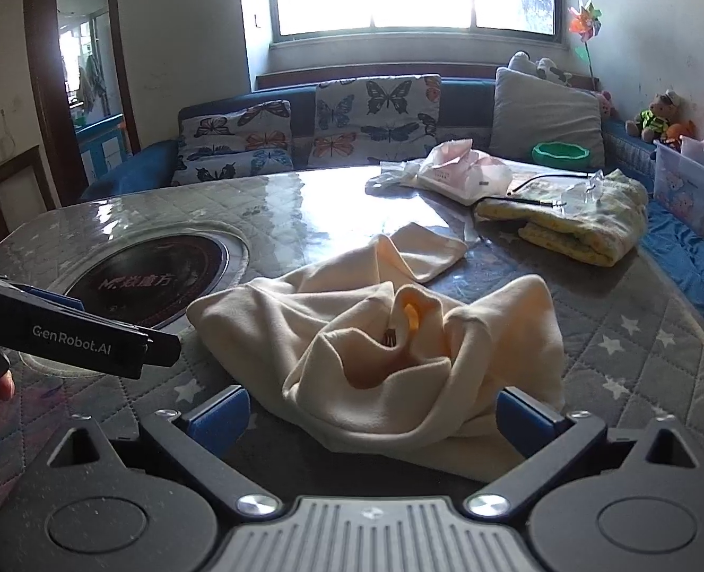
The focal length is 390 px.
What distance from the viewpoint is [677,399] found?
20.6 centimetres

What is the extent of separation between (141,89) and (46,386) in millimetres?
2279

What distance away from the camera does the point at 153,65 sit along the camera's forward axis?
181.9 centimetres

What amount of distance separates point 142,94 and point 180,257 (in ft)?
6.897

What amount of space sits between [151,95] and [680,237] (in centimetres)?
265.2

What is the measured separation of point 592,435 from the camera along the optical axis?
0.071 m

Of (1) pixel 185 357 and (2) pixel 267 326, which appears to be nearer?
(2) pixel 267 326

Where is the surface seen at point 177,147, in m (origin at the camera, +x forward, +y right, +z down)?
(1.871, -0.935, -0.740)

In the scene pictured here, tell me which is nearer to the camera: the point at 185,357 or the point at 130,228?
the point at 185,357

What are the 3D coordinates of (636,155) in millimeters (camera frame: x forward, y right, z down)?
(1362, 1267, -598)

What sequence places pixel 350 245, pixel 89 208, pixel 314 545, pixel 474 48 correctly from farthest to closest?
pixel 474 48 > pixel 89 208 > pixel 350 245 > pixel 314 545

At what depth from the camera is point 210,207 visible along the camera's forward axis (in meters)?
0.581

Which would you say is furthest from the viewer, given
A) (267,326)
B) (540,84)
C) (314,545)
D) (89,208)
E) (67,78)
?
(67,78)

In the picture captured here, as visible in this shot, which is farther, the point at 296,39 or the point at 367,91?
the point at 296,39

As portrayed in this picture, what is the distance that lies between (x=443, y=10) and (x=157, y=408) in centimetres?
294.0

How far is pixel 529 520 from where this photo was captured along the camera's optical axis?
48 mm

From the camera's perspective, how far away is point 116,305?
0.386 m

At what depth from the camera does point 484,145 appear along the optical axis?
183.0cm

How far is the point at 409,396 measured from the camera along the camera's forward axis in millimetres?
183

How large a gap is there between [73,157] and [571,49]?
3.698 meters

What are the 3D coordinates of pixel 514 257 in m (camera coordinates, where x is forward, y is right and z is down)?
(0.384, 0.168, -0.030)

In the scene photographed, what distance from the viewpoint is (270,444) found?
22.8 centimetres

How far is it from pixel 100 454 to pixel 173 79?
2.397 meters
